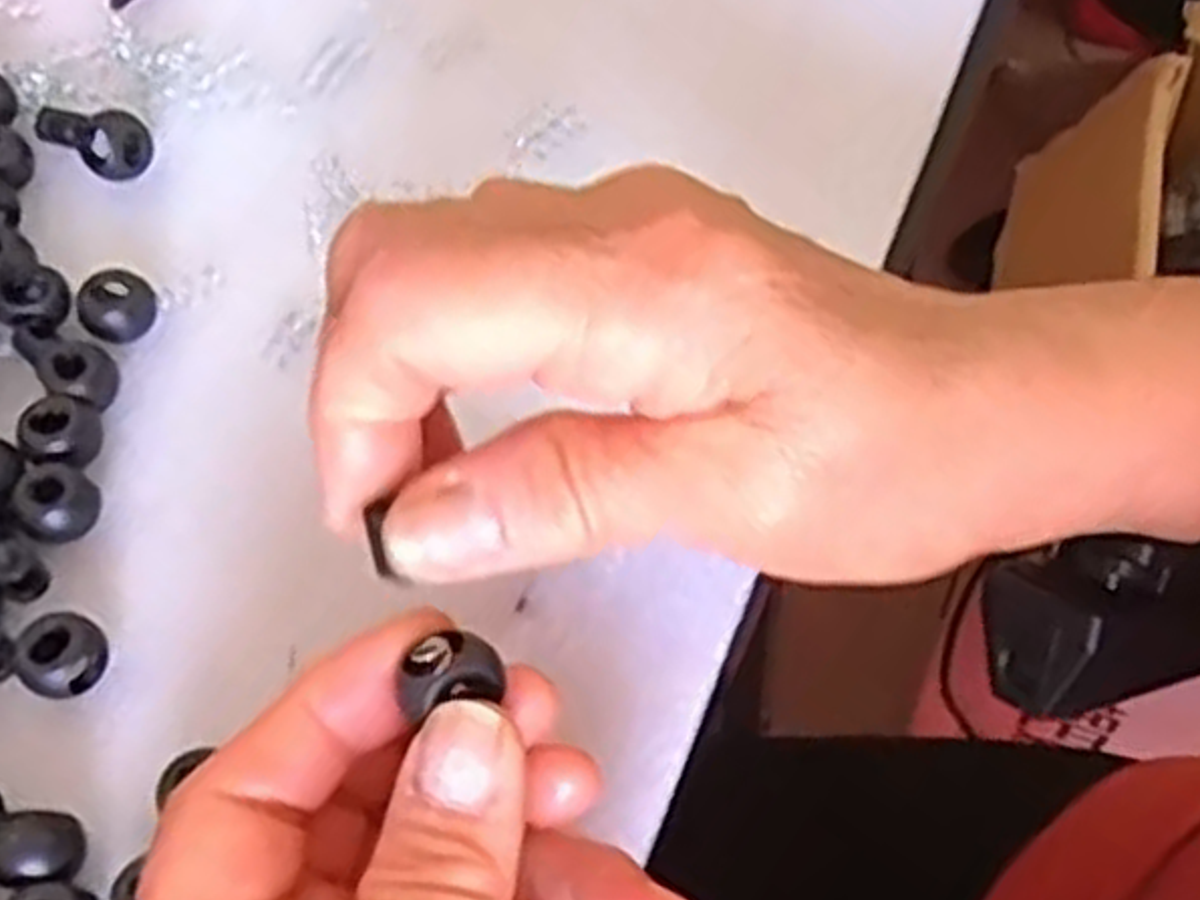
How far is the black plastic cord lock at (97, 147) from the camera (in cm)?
35.9
